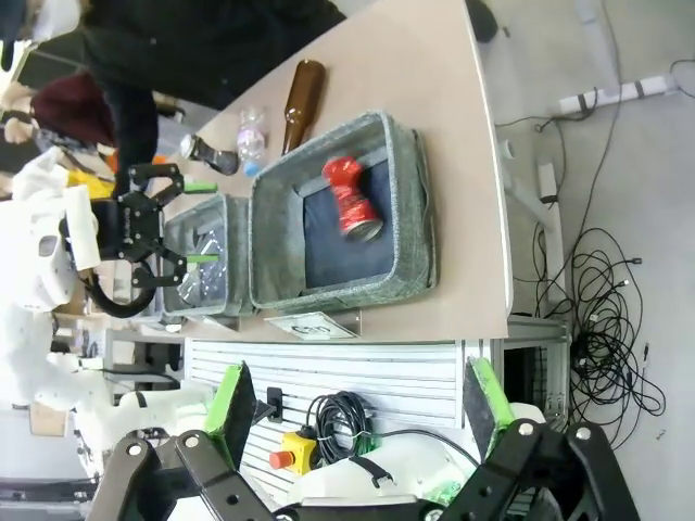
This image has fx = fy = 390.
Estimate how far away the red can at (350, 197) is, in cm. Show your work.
Actual span ≈ 12.5 cm
Opposite edges: (336, 159), (367, 240)
Apparent span = √((367 - 336)² + (240 - 159)²) = 87 px
Distance = focal length × actual span / apparent span = 390 × 12.5 / 87 = 56.0 cm
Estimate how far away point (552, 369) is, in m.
1.174
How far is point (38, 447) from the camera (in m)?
2.919
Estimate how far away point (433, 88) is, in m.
0.502
